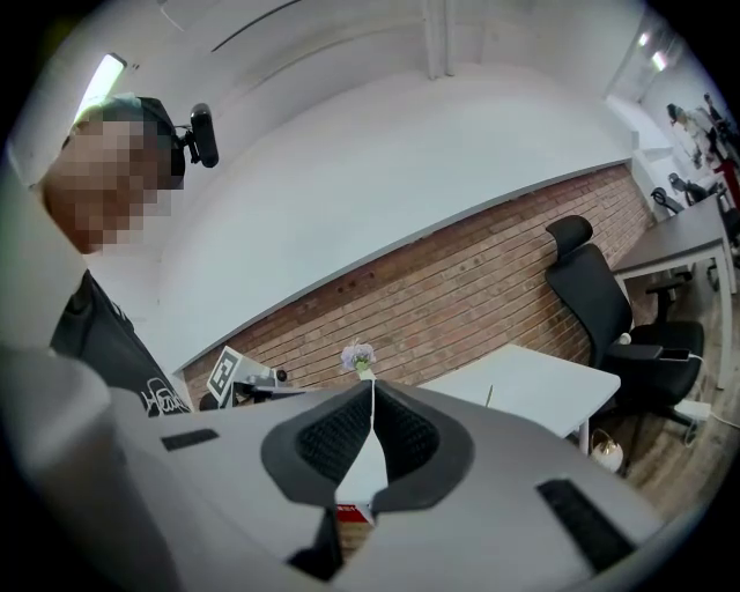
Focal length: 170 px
(1) Give the depth of the spot at pixel (236, 204) relative to the camera. I need it in cm.
Solution: 116.1
(2) Measure the spot at pixel (250, 421) to the spot at pixel (353, 390), straight line. I need it in cm.
Solution: 6.0
(3) How far does the spot at pixel (353, 390) lie from the point of view of this shot, in cm?
Solution: 9.8
(4) Compute the depth of the spot at pixel (416, 379) in camera coordinates. I need it in cm.
Solution: 83.8
(5) Range to the spot at pixel (250, 421), in cm?
Solution: 5.0
(6) Between the spot at pixel (239, 167) and the spot at pixel (294, 354), how far is it, in cm?
Solution: 184.7
(7) From where this photo was taken, how far away is the spot at pixel (294, 354), in cm?
Solution: 102.4
